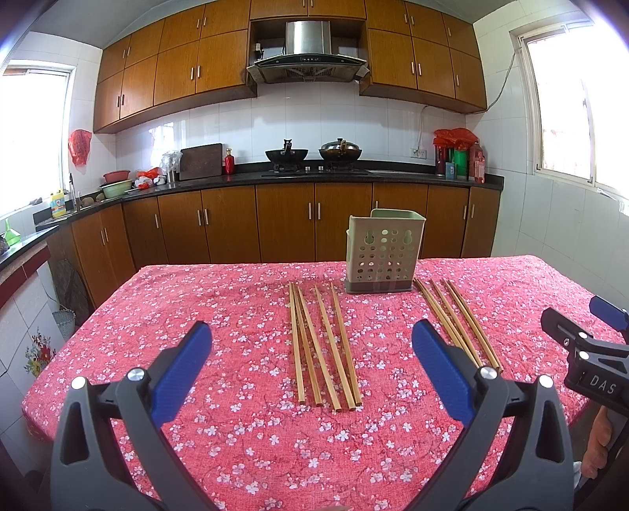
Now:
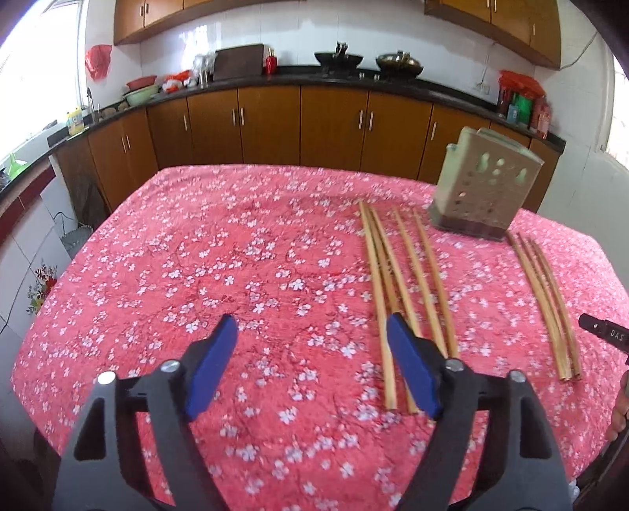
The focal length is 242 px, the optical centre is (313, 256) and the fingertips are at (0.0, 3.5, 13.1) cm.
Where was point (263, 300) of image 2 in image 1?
[222, 348]
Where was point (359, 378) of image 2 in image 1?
[281, 386]
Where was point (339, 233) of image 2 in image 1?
[273, 307]
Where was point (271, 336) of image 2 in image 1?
[226, 367]
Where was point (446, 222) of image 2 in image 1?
[355, 287]
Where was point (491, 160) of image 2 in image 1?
[377, 232]
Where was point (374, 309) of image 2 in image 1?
[292, 349]
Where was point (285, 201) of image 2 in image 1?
[237, 289]
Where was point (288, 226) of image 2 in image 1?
[238, 306]
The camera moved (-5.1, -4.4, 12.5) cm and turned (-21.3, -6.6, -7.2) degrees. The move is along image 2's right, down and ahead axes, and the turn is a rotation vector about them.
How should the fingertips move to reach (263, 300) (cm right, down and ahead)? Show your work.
In image 1: (222, 348)
Lens distortion: too large to triangulate
Estimated depth: about 20.6 cm
Right of the camera = (x - centre x) * depth / focal length = (263 - 313) * 20.6 / 242 = -4.3 cm
Down from the camera = (y - centre y) * depth / focal length = (300 - 256) * 20.6 / 242 = 3.7 cm
Offset = (right, down, depth) - fingertips = (-4.3, 3.7, 20.6) - (0.0, 3.5, 13.1) = (-4.3, 0.2, 7.5) cm
Would the fingertips close on that exact spot? no
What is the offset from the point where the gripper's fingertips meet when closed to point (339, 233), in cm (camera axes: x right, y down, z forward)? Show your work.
In image 1: (273, 307)
Lens distortion: small
Corrected for the turn = (273, 307) rotated by (21.3, 6.6, 7.2) degrees = (301, 212)
Shift in x = 301 - 339 = -38 px
Pixels from centre = 301 - 313 = -12 px
Depth = (focal length * move right - pixels from centre * move ahead) / shift = (242 * (-5.1) - (-12) * 12.5) / (-38) = (-1234.2 - (-150)) / (-38) = -1084.2 / (-38) = 28.5 cm
Right of the camera = (x - centre x) * depth / focal length = (339 - 313) * 28.5 / 242 = 3.1 cm
Down from the camera = (y - centre y) * depth / focal length = (233 - 256) * 28.5 / 242 = -2.7 cm
Offset = (right, down, depth) - fingertips = (3.1, -2.7, 28.5) - (0.0, 3.5, 13.1) = (3.1, -6.2, 15.4) cm
Would the fingertips close on that exact spot? no
